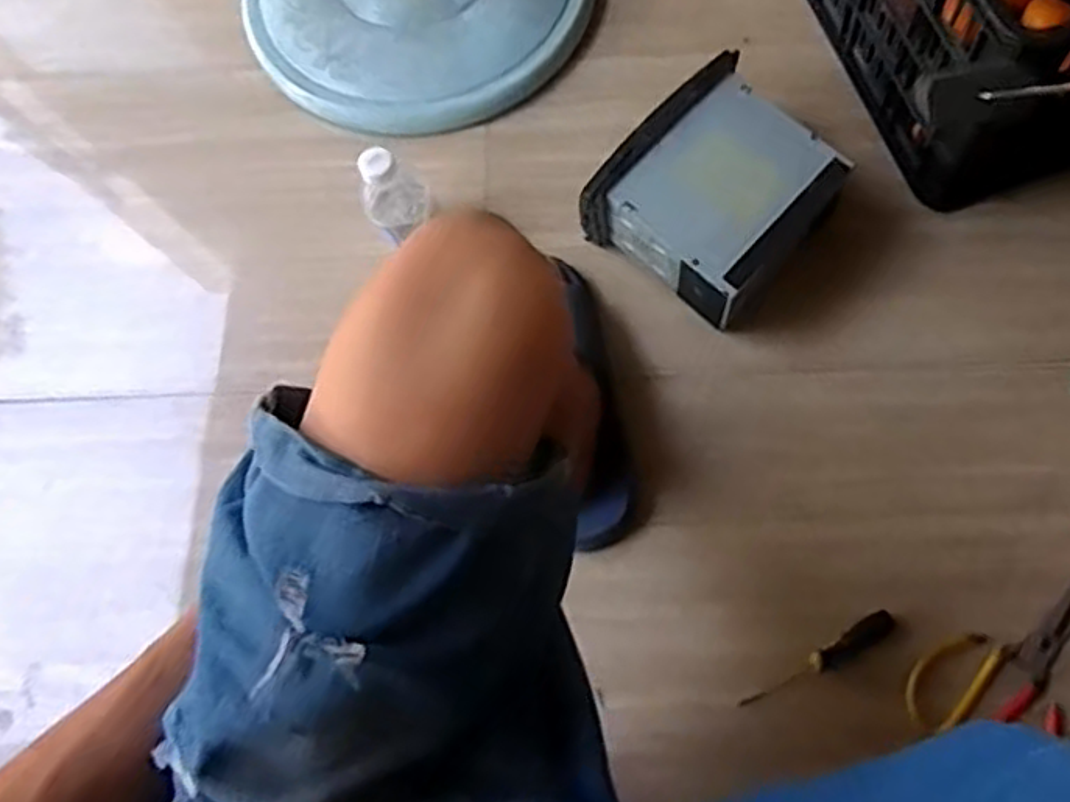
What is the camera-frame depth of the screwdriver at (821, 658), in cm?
79.1
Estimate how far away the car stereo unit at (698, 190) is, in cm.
88.9
